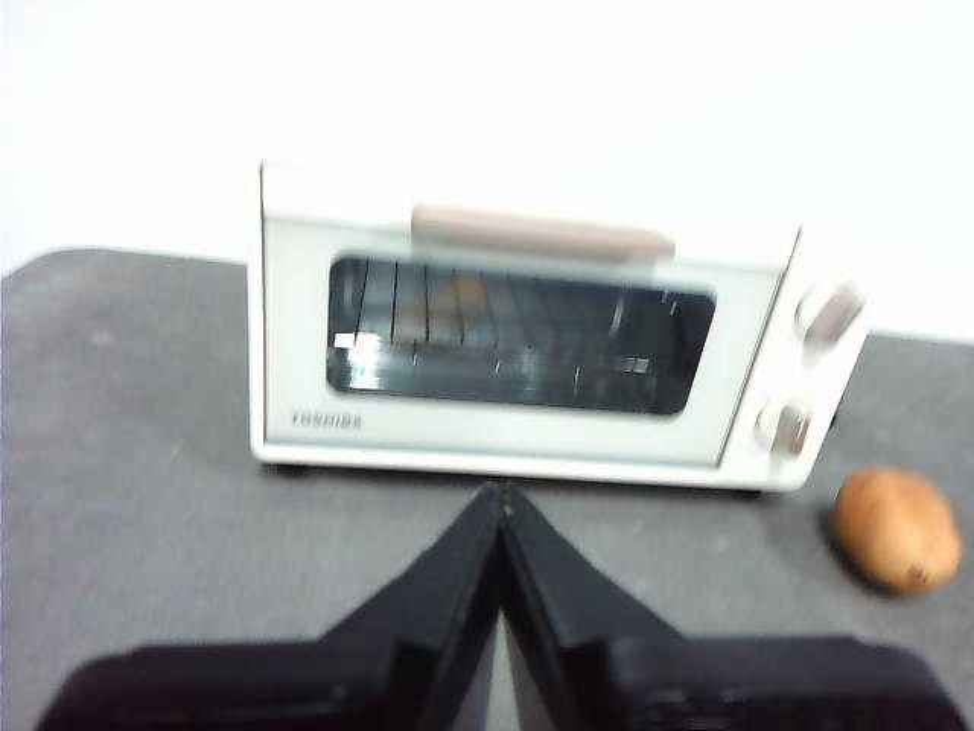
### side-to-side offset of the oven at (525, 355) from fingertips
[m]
right 0.015 meters

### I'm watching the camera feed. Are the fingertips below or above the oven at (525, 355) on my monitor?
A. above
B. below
B

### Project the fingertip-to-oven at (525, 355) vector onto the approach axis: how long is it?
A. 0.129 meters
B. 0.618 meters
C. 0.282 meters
C

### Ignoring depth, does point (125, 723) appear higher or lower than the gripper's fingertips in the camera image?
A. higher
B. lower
B

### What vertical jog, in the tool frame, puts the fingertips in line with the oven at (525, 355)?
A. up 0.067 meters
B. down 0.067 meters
B

